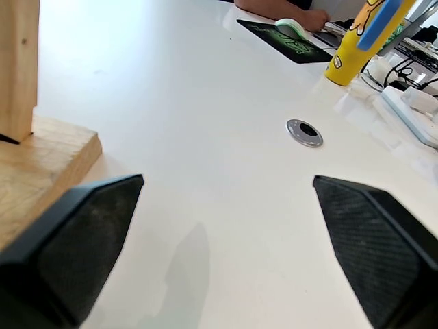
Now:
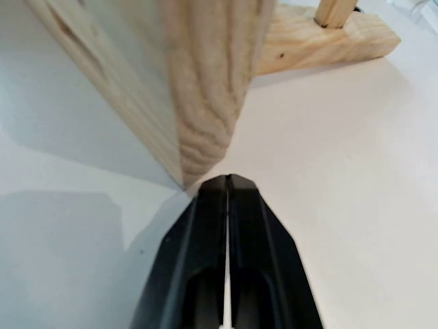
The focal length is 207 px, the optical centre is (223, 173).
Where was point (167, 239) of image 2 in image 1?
on the gripper
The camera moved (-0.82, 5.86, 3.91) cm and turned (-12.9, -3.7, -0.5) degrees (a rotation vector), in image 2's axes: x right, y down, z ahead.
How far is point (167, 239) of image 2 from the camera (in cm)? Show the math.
In image 1: it moves with the camera, so can't triangulate
Depth by eye ≈ 6.3 cm
